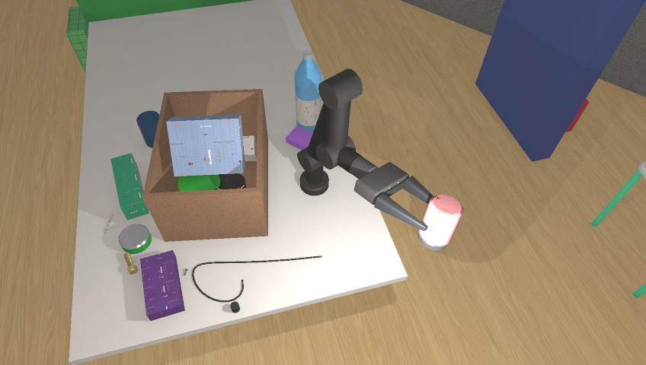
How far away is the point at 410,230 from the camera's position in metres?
2.271

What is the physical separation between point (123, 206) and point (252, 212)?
15.52 inches

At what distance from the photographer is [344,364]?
6.138 feet

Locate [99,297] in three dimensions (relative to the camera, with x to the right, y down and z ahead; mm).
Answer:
(-599, 309, 1235)

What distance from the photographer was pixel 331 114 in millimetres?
1090

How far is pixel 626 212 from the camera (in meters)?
2.355

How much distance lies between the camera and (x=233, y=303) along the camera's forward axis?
47.46 inches

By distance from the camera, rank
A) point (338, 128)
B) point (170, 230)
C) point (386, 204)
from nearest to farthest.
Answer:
point (386, 204)
point (338, 128)
point (170, 230)

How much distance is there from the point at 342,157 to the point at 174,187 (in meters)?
0.587

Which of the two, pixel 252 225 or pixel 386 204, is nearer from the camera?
pixel 386 204

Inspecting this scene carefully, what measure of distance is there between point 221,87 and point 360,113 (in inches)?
46.67

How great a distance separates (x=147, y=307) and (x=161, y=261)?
5.15 inches

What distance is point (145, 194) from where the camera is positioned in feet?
3.859

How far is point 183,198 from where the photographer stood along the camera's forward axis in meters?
1.187

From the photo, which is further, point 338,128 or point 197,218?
point 197,218

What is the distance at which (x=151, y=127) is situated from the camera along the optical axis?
4.902ft

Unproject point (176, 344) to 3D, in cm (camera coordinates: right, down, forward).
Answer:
(-60.8, 67.4, 191.0)

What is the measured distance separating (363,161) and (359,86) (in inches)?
7.23

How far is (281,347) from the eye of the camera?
190.9cm

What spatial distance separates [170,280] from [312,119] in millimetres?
691

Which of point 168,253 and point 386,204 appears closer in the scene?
point 386,204

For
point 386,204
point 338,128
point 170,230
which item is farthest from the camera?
point 170,230

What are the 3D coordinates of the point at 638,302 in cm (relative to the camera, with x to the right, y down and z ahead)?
(140.8, 53.5, 205.5)
